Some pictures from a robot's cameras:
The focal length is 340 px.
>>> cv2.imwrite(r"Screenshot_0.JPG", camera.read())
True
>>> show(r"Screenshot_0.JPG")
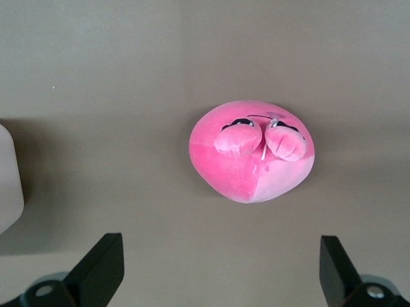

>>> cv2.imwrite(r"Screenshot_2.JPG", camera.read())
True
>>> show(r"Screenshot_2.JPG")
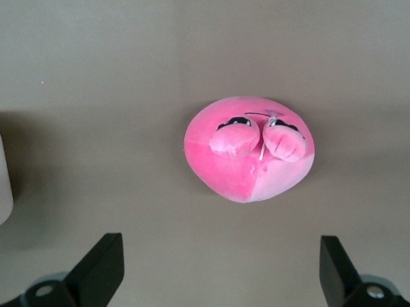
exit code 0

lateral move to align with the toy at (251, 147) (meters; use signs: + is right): 0.017
